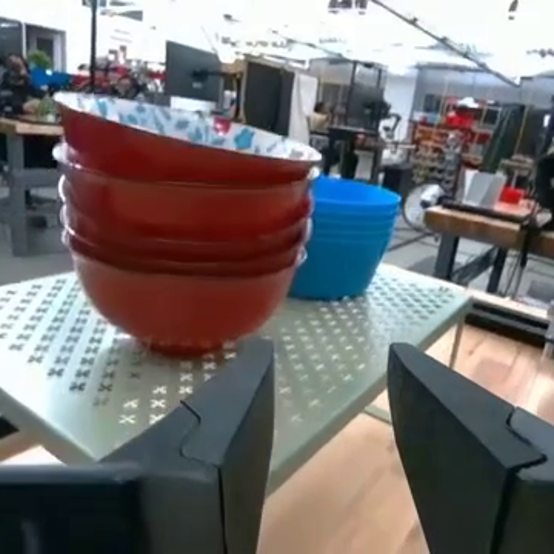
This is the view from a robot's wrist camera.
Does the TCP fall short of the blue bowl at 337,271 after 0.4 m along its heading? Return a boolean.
false
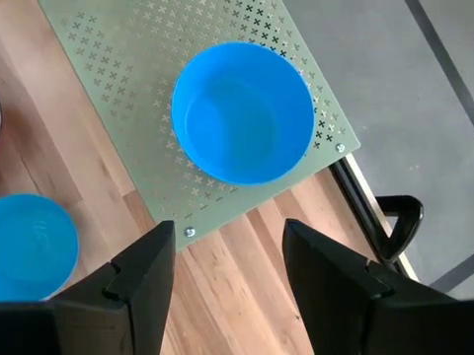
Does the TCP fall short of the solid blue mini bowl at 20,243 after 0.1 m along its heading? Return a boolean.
true
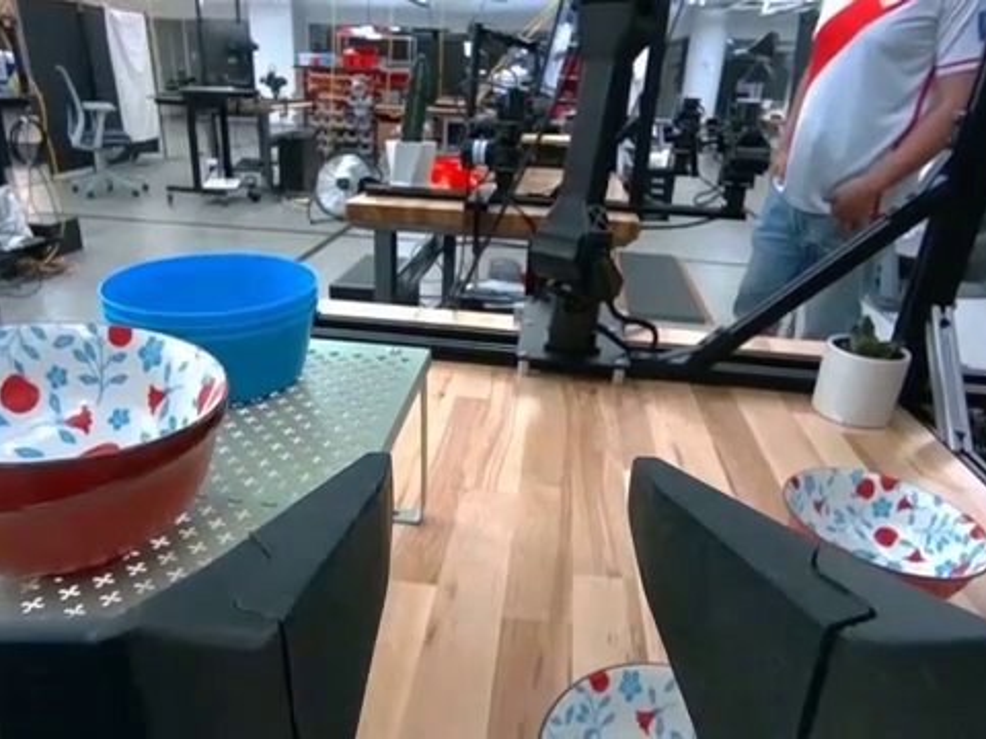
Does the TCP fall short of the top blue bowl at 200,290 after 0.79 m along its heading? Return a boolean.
false
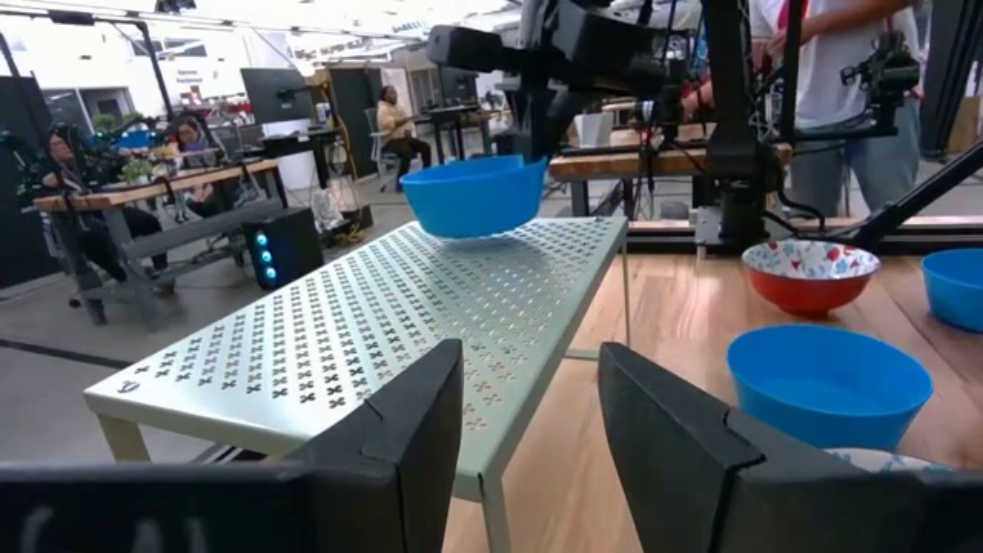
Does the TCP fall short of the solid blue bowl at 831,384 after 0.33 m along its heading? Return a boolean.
false
